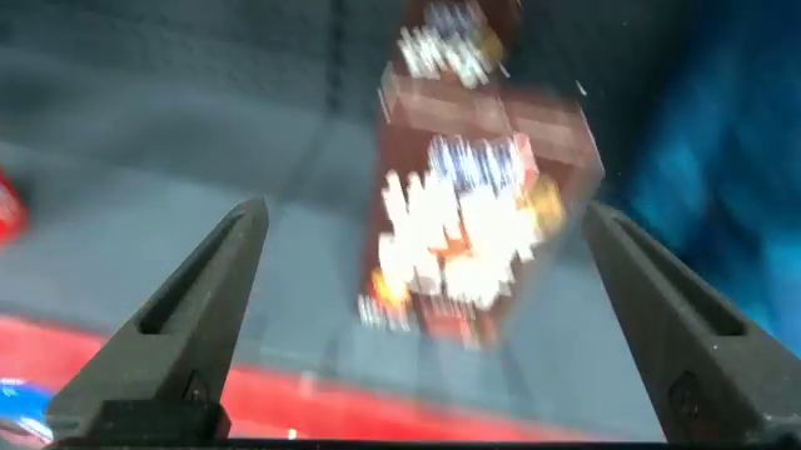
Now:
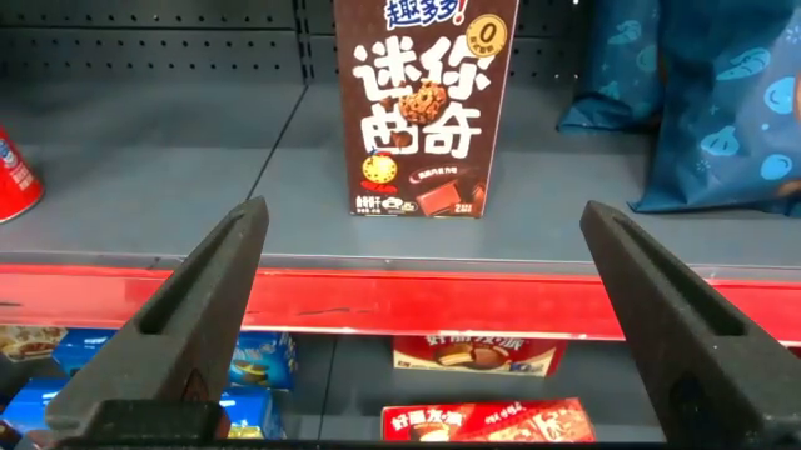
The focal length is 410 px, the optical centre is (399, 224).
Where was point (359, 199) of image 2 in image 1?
[362, 299]
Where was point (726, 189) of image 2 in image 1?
hidden
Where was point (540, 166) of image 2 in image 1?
[558, 281]
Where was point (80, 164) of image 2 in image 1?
[66, 187]
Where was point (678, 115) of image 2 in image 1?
[718, 276]
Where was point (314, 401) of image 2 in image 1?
hidden
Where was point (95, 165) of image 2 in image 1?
[82, 191]
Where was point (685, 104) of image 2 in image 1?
[728, 268]
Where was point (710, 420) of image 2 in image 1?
on the gripper
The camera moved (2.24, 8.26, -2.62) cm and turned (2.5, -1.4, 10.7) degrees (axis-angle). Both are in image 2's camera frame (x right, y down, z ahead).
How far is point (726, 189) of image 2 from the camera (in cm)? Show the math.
Match in image 1: hidden, so can't triangulate
Estimated depth ≈ 26.3 cm
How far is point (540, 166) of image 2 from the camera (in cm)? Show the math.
Match in image 1: (558, 281)
Lens distortion: small
Without the rotation = (558, 281) rotated by (-2.5, 1.4, -10.7) degrees = (580, 268)
Disparity in y = 268 − 166 = 102 px
Pixels from centre = 268 − 224 = 44 px
Depth = (focal length × move down − pixels from centre × move ahead) ÷ disparity = (410 × 8.26 − 44 × (-2.62)) ÷ 102 = (3386.6 − (-115.28)) ÷ 102 = 3501.88 ÷ 102 = 34.3 cm
